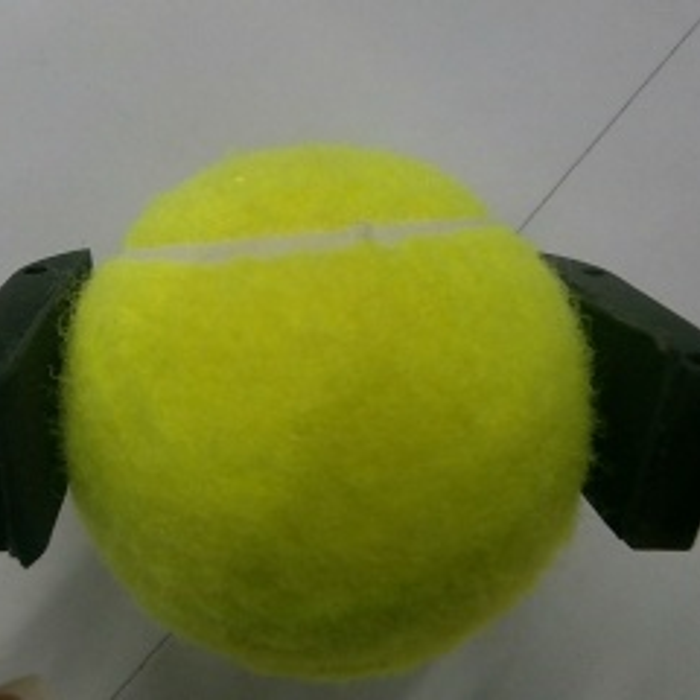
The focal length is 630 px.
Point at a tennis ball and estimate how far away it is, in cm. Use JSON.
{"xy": [328, 386], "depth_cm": 6.7}
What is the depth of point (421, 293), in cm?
7.1
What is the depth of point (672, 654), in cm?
10.9
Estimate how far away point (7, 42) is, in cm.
13.5
